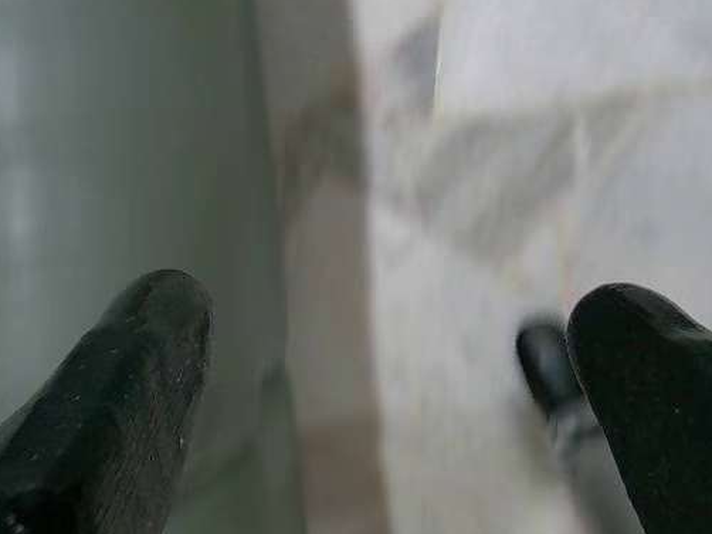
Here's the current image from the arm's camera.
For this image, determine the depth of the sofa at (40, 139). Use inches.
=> about 13 inches
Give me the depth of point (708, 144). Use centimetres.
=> about 63 centimetres
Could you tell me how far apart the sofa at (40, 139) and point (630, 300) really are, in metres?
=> about 0.33 metres
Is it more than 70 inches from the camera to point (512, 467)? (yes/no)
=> no
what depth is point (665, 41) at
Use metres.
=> about 0.63 metres
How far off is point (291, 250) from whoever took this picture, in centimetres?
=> about 73 centimetres
